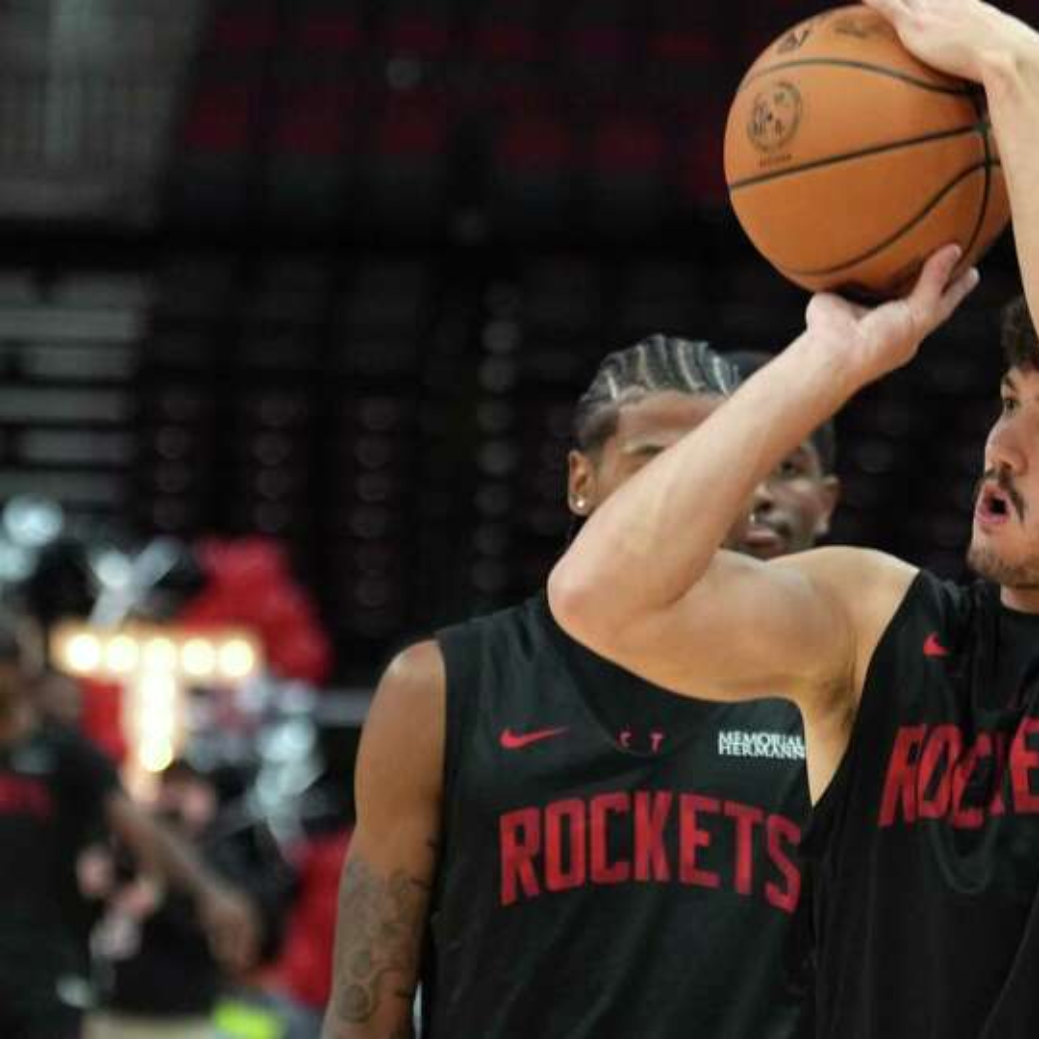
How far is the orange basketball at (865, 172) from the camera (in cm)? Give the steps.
Edges: (861, 5), (861, 301)
Physical size ≈ 28.6 cm
Size in the image = 301 - 5 = 296 px
Focal length ≈ 6260 px
Depth = focal length · physical size / size in the image = 6260 · 28.6 / 296 = 604.9 cm
